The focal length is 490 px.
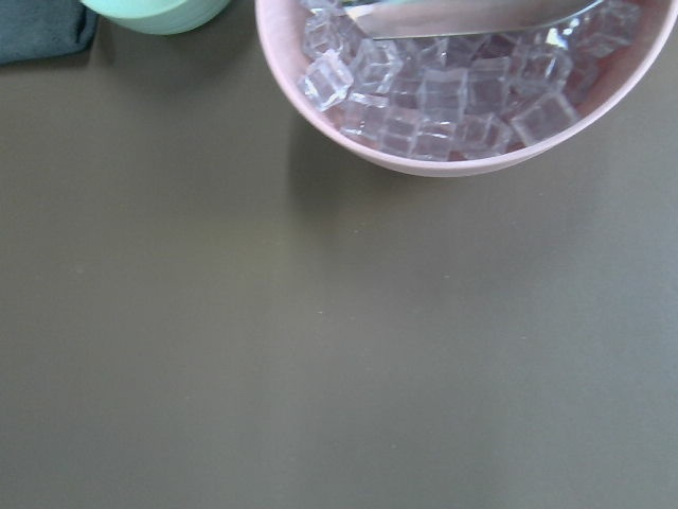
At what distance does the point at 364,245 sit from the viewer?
32.3 cm

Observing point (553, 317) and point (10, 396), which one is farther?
point (10, 396)

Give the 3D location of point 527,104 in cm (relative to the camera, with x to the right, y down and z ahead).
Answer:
(9.9, -7.9, 26.0)

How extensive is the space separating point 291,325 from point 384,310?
6.2cm

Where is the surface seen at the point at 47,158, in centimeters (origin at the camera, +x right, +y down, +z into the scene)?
(-23.1, -7.4, 38.5)

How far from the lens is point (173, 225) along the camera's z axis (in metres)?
0.35

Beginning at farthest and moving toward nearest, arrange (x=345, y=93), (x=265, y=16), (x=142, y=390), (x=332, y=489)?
(x=142, y=390)
(x=332, y=489)
(x=345, y=93)
(x=265, y=16)

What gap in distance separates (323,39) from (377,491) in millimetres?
272

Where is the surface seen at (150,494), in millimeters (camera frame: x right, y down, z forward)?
(-128, 163, 330)

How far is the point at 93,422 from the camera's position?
1.135 feet

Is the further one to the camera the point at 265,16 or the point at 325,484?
the point at 325,484

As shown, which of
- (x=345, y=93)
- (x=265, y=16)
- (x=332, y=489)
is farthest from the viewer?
(x=332, y=489)

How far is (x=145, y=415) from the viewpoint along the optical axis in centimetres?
33.9

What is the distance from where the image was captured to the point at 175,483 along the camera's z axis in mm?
328

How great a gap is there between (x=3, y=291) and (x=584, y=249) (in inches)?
16.37

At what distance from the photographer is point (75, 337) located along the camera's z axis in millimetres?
358

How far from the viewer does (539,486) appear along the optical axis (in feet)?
0.93

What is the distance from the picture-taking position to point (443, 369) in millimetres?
303

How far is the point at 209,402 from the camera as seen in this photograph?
33.1cm

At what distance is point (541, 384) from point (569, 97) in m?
0.16

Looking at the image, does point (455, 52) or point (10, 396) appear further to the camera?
point (10, 396)

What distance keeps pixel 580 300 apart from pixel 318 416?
0.18 m

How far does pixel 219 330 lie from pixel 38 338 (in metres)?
0.14
